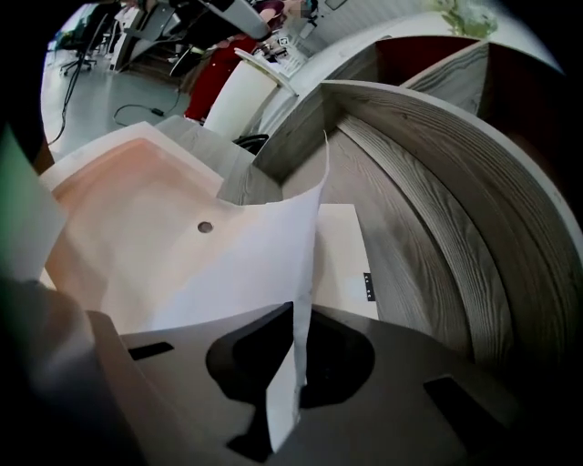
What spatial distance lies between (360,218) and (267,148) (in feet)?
1.235

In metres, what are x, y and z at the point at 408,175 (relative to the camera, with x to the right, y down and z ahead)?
(0.177, -0.093, 0.167)

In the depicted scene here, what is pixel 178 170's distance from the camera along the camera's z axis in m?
0.221

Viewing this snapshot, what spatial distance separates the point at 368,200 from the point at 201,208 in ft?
1.045

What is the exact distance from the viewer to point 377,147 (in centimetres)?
22.1

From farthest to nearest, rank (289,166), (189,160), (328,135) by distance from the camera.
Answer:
(289,166) > (328,135) > (189,160)

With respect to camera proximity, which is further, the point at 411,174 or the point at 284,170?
the point at 284,170

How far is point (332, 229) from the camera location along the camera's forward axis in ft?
0.690

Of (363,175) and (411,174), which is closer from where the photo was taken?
(411,174)

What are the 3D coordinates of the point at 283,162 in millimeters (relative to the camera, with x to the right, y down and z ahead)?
(-38, -259, 455)

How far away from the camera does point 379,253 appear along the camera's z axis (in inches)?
7.44

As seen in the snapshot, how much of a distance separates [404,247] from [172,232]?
1.178ft

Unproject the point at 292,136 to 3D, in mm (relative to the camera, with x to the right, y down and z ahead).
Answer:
(-5, -316, 387)

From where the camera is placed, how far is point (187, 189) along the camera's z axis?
0.766 ft

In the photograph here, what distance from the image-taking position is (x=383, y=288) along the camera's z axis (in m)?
0.169

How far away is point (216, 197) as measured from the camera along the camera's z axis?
0.279m

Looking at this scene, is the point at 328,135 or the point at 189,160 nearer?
the point at 189,160

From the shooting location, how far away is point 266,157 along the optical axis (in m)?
0.432

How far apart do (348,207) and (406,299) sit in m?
0.170

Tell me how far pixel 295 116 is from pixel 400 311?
0.515 m

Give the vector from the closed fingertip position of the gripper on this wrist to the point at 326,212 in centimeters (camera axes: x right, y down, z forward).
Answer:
(6.3, -9.2, 12.8)

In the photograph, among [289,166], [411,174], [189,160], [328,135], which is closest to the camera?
[411,174]

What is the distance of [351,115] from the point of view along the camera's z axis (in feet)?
0.971

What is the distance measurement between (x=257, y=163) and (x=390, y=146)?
40.1cm

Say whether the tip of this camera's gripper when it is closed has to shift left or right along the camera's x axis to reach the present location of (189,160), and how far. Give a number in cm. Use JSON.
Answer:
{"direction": "left", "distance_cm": 18.7}

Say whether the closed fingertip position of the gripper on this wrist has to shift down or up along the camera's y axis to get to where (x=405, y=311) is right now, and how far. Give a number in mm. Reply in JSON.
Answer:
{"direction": "down", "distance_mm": 47}

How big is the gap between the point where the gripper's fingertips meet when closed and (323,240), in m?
0.116
